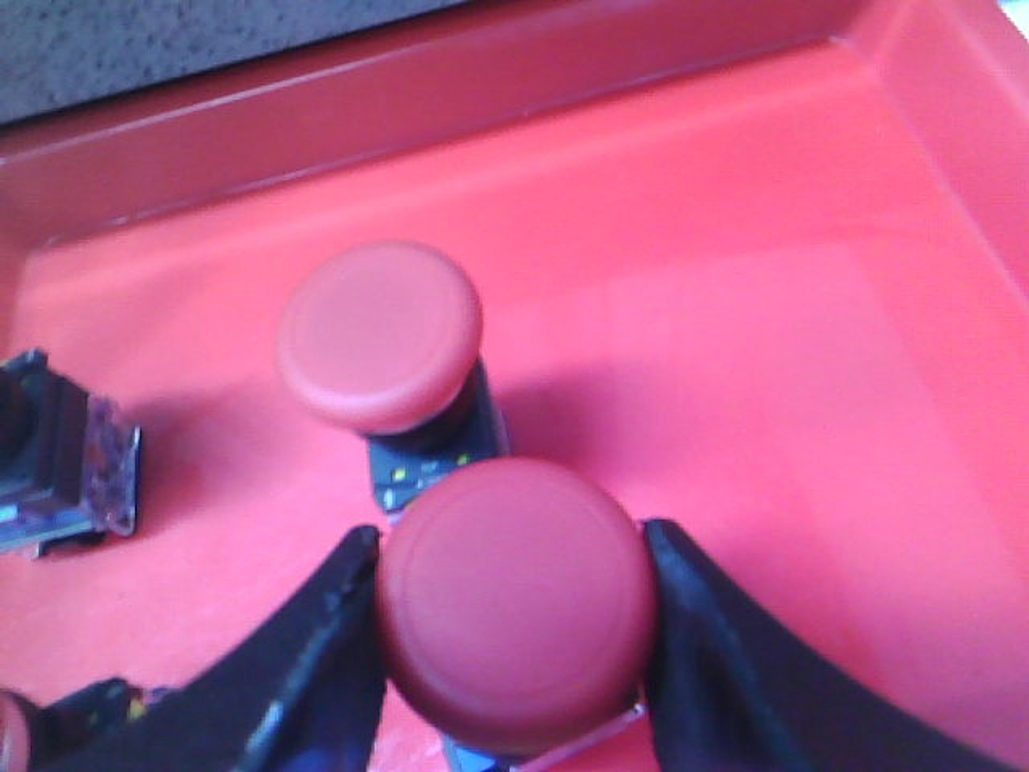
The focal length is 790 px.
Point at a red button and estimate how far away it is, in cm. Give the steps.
Position in the image: (516, 599)
Edge pixels: (382, 628), (654, 586)
Span in pixels = sqrt((654 - 382)^2 + (628 - 586)^2) = 275 px
Physical span ≈ 3.3 cm
Depth = focal length * physical span / span in pixels = 790 * 3.3 / 275 = 9.5 cm
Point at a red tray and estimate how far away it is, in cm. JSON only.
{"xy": [737, 232], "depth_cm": 23.2}
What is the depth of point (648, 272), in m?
0.229
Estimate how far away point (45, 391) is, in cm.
18.8
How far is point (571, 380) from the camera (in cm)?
21.6
